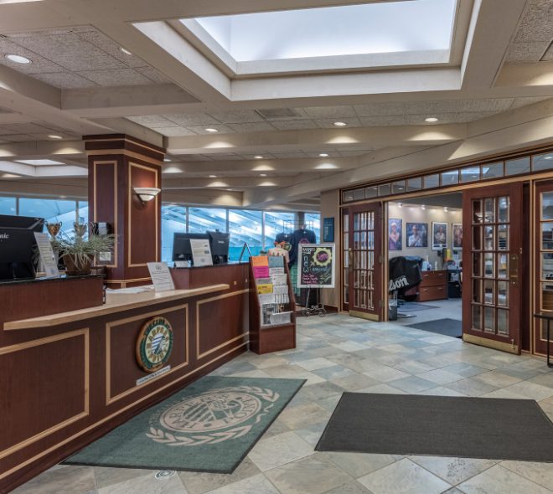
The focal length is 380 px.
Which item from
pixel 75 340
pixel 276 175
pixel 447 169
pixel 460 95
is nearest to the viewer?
pixel 75 340

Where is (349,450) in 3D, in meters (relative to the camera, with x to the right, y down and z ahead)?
(0.52, 1.45, 2.71)

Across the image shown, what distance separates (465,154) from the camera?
527cm

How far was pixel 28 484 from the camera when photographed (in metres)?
2.31

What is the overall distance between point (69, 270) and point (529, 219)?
5.30 metres

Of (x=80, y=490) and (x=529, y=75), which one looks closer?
(x=80, y=490)

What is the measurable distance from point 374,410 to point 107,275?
3852 mm

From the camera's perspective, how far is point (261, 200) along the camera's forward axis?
10992 mm

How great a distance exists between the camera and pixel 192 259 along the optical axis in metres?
4.55

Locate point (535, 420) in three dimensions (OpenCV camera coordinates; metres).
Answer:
(2.14, 1.43, 3.13)

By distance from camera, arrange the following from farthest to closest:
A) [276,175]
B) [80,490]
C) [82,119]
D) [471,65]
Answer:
[276,175] → [82,119] → [471,65] → [80,490]

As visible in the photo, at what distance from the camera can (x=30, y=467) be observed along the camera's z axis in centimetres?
237

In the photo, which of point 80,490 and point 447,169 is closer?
point 80,490

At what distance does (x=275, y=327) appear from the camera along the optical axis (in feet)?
17.1

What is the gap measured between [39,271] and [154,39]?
192 centimetres

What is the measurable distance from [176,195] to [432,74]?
27.8 ft

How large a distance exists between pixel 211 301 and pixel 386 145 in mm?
3401

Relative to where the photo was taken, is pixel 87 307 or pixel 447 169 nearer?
pixel 87 307

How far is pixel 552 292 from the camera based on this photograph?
475 cm

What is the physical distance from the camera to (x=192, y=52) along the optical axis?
3291 mm

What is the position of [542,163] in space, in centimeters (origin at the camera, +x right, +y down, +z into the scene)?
(334, -105, 475)

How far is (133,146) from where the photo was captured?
536 cm

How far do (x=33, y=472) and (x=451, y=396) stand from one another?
3.45 metres
